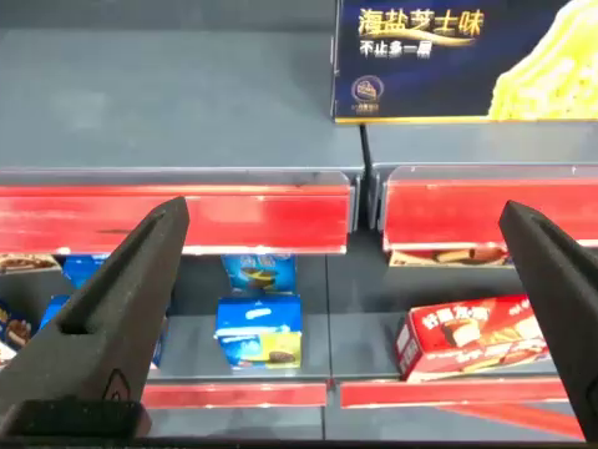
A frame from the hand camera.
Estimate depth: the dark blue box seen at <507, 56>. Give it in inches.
Roughly 7.7 in.

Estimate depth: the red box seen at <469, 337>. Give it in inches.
Roughly 19.1 in.

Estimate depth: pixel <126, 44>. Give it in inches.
Roughly 11.3 in.

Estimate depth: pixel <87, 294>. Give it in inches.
Roughly 3.4 in.

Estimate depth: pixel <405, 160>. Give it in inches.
Roughly 8.3 in.

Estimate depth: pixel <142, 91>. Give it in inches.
Roughly 10.2 in.

